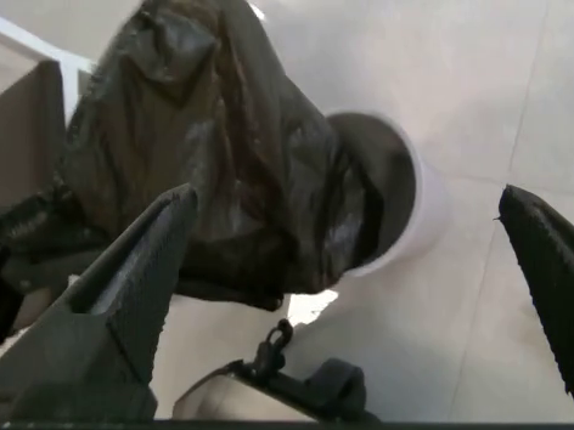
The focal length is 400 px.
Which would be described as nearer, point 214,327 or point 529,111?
point 529,111

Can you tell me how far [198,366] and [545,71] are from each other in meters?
1.060

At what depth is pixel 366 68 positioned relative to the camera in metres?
0.931

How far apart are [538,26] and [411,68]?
25.9 cm

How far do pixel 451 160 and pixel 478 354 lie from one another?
0.374m

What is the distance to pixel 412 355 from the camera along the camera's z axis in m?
0.753

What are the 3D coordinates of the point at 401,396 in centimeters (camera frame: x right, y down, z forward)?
(22.7, 35.8, 74.9)

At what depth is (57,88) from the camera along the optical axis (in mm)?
698

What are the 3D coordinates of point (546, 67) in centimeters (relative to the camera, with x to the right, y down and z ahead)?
(50.3, -28.7, 71.2)

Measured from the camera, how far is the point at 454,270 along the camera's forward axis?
28.90 inches

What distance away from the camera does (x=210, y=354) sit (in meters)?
1.045

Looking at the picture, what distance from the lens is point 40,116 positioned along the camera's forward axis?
696mm

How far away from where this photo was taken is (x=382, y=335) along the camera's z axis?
0.793 m

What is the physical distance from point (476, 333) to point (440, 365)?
0.299ft

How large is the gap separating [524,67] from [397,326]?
578 millimetres

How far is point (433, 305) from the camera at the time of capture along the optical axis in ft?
2.454

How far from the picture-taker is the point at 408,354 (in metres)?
0.758

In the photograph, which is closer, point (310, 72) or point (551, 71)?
point (551, 71)

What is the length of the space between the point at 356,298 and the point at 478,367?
271 mm

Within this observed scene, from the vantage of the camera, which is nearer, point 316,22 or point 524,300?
point 524,300

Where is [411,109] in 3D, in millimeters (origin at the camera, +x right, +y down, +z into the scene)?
(279, -235, 854)
